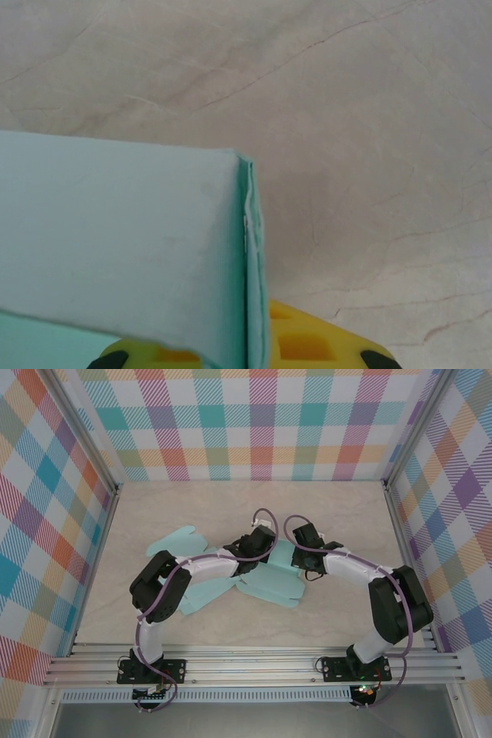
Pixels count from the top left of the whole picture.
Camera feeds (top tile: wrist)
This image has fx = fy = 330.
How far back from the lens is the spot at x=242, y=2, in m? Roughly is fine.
0.15 m, roughly.
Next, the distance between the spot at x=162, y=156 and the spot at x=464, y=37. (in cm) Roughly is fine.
Roughly 14 cm.
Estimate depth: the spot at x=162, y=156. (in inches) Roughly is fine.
Its depth is about 6 in.
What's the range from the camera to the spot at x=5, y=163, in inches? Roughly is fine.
I'd estimate 6 in.
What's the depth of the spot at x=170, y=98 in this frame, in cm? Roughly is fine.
15 cm from the camera.
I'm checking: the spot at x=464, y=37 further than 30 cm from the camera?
no
